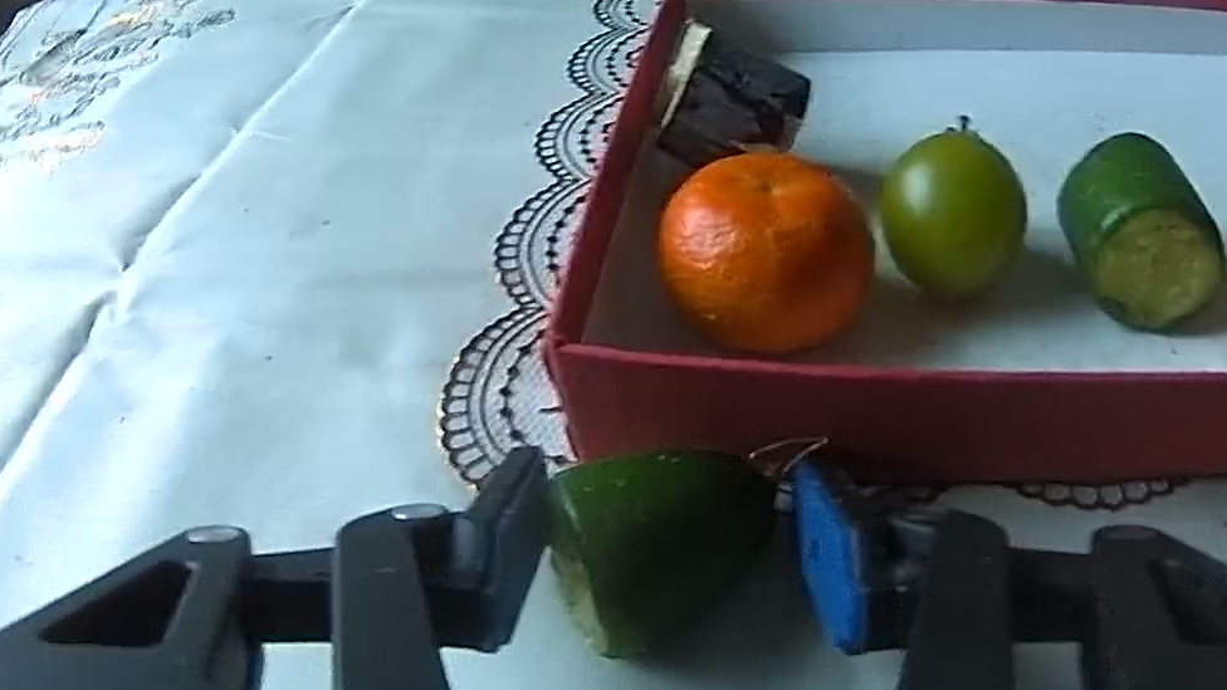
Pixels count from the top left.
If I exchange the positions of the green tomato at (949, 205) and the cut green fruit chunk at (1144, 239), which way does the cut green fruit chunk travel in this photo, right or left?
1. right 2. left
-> 2
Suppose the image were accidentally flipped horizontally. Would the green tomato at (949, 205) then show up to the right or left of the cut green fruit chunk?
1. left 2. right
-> 2
